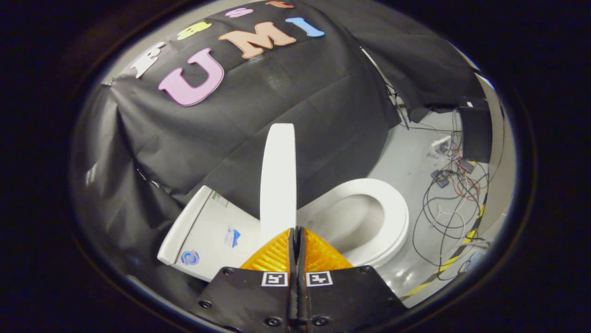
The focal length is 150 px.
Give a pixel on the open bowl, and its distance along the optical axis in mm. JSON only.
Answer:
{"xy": [355, 221], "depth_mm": 476}

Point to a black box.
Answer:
[475, 133]

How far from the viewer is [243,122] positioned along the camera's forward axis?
1.908 ft

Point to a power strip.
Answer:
(440, 145)

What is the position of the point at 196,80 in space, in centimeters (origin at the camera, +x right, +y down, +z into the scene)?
(-45.5, -46.4, 42.1)

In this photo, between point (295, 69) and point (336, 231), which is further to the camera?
point (295, 69)

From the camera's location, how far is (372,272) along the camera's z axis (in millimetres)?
60

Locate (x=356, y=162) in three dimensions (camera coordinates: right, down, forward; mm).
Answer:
(337, -68, 859)

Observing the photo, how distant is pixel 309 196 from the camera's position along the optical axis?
818mm

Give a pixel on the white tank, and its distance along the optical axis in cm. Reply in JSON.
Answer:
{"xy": [203, 235], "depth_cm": 28.7}

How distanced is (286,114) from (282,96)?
0.327 ft

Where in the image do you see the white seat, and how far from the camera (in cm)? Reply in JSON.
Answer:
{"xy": [395, 208], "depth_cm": 28.3}

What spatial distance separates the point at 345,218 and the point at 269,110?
0.579m

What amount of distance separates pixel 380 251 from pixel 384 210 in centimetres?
11.0

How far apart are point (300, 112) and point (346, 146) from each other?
1.090 ft

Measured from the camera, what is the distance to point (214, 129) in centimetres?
55.2

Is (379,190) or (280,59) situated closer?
(379,190)

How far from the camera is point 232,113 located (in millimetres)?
550

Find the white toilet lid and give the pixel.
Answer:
(277, 175)

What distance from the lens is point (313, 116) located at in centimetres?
67.1

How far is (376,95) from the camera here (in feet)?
2.515

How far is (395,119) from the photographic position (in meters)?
0.978
